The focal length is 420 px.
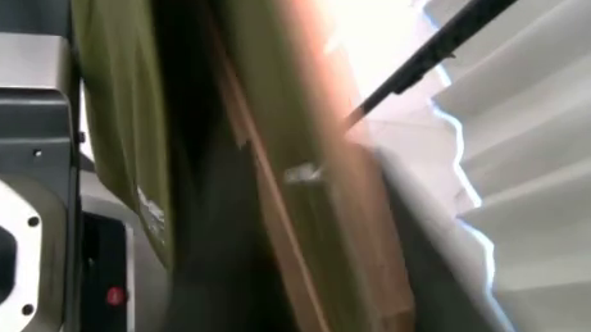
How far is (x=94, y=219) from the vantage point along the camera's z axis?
2.358ft

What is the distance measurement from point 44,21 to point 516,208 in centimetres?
122.5

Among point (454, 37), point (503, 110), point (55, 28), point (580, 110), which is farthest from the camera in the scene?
point (503, 110)

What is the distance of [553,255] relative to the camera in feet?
3.695

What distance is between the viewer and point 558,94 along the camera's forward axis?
3.756ft

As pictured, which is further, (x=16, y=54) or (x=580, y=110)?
(x=580, y=110)

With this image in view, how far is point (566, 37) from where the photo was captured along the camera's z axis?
44.32 inches

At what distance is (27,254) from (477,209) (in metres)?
1.264

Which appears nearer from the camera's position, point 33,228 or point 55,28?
point 33,228

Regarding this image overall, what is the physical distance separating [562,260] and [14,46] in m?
1.244

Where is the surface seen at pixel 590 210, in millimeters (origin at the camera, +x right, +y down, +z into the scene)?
(710, 109, 1050)

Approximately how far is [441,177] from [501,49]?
42.0cm

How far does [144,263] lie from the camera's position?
2.375 feet

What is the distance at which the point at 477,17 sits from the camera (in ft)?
2.063

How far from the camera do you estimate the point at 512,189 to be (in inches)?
49.25

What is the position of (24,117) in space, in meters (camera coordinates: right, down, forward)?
(-0.211, -0.038, 0.305)

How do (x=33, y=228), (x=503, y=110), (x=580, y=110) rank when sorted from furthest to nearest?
(x=503, y=110) > (x=580, y=110) > (x=33, y=228)

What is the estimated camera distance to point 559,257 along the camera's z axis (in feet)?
3.644

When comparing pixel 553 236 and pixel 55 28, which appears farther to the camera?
pixel 553 236

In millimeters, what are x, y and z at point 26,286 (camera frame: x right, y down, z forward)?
(-184, 83, 268)

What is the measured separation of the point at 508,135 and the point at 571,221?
0.297 meters

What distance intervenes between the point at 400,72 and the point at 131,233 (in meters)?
0.571

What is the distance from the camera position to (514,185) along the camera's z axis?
4.095ft
